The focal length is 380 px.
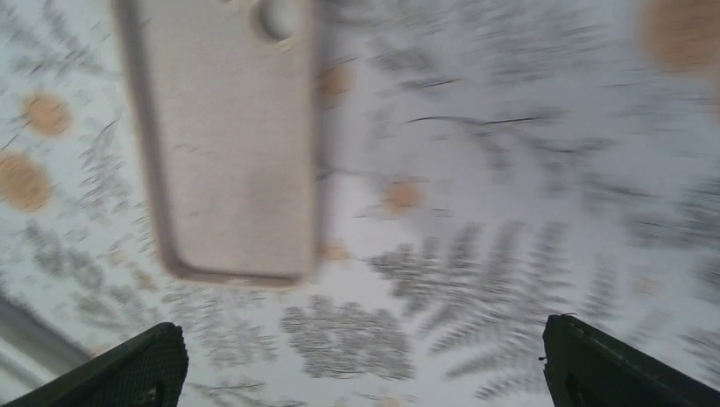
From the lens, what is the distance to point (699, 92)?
15.1cm

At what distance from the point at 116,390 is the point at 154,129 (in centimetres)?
12.8

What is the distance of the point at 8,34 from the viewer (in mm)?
160

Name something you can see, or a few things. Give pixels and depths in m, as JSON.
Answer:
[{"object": "pale beige phone case", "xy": [236, 143], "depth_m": 0.169}]

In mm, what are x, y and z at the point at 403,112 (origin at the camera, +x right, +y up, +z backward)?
(18, 39, -160)

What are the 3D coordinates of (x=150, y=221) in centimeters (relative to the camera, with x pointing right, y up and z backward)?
(-10.3, -0.9, -18.3)

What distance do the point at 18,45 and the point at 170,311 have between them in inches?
5.46

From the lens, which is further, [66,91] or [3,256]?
[3,256]

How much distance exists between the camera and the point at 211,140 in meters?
0.169

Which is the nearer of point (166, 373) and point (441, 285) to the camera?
point (166, 373)

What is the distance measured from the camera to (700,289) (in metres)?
0.176

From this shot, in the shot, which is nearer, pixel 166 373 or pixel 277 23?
pixel 166 373

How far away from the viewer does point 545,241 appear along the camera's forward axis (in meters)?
0.174

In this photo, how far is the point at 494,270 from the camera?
0.590 feet

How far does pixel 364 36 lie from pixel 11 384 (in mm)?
278

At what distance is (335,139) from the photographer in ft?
0.543

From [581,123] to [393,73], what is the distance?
82mm

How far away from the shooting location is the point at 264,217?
0.179m
